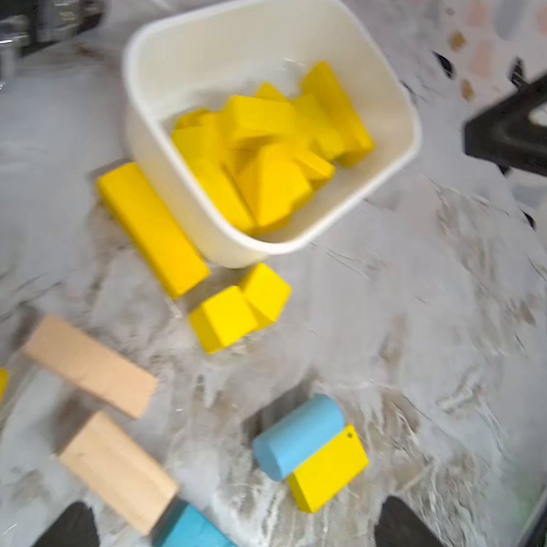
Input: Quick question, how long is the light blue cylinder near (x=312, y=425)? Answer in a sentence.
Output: At full length, the light blue cylinder near (x=312, y=425) measures close to 6.6 cm.
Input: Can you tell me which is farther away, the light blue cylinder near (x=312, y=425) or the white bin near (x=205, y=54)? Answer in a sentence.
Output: Between the white bin near (x=205, y=54) and the light blue cylinder near (x=312, y=425), the one that lies farther from the camera is the white bin.
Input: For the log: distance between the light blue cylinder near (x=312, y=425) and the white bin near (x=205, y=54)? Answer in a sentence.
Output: The distance from the light blue cylinder near (x=312, y=425) to the white bin near (x=205, y=54) is 27.0 cm.
